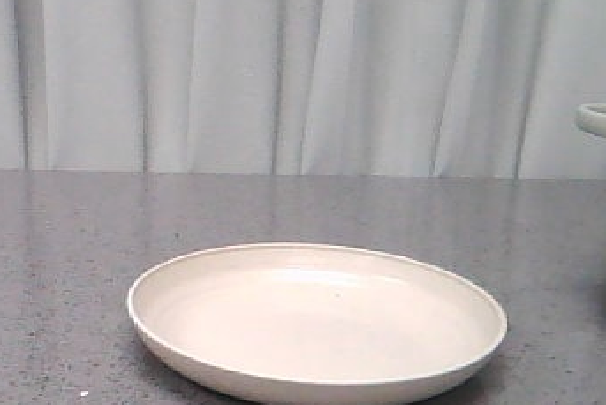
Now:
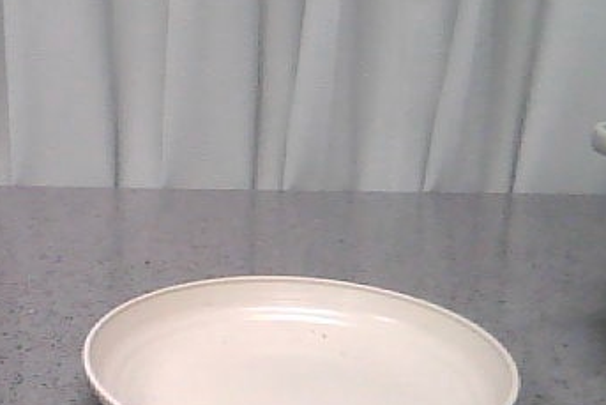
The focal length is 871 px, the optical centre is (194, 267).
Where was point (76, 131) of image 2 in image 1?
[109, 120]
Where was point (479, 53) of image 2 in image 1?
[485, 47]
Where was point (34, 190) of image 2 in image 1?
[69, 174]
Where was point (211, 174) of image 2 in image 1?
[233, 160]
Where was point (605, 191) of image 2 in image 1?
[604, 177]
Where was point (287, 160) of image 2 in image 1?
[305, 147]
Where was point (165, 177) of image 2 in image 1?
[191, 163]
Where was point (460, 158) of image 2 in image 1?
[467, 145]
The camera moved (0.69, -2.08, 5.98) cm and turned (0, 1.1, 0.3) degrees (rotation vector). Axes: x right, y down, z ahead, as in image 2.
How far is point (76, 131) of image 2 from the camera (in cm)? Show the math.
In image 1: (109, 120)
Lens distortion: small
Without the rotation = (109, 120) rotated by (0, -1.1, -0.3) degrees = (91, 120)
Parallax in x = 91 − 76 = 15 px
Pixels from centre = 91 − 194 = -103 px
Depth = (focal length × move right − pixels from centre × move ahead) ÷ parallax = (871 × 0.69 − (-103) × 5.98) ÷ 15 = (600.99 − (-615.94)) ÷ 15 = 1216.93 ÷ 15 = 81.1 cm
